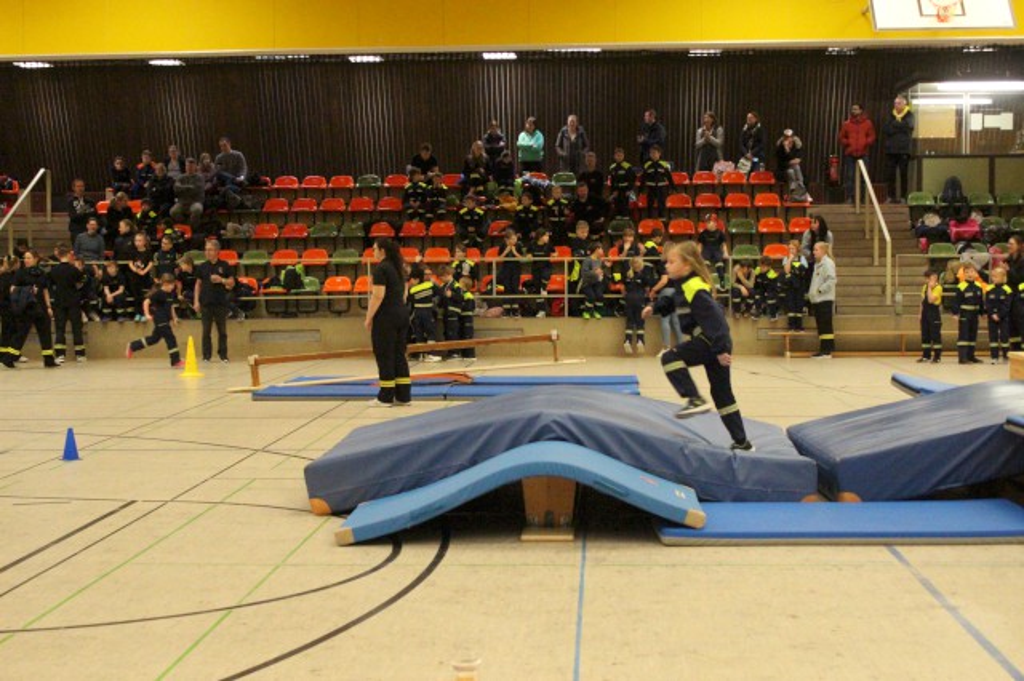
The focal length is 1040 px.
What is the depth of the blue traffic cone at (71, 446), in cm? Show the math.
Endpoints: (70, 426), (70, 461)
Physical span ≈ 29.4 cm
Span in pixels = 461 − 426 = 35 px
Distance from the camera = focal length × physical span / span in pixels = 1040 × 29.4 / 35 = 873.6 cm
